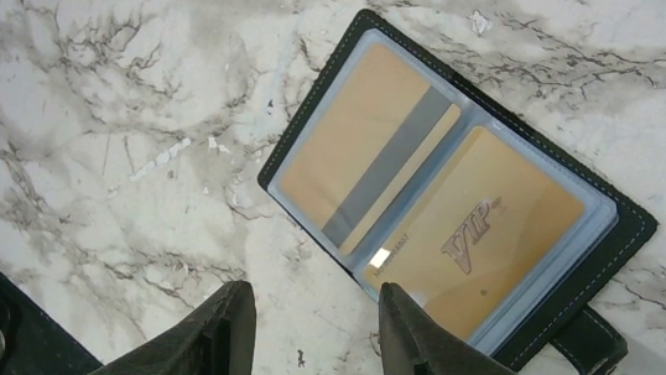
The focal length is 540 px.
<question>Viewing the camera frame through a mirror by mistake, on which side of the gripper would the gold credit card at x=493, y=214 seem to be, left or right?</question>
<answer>left</answer>
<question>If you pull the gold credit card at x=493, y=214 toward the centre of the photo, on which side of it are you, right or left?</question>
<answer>left</answer>
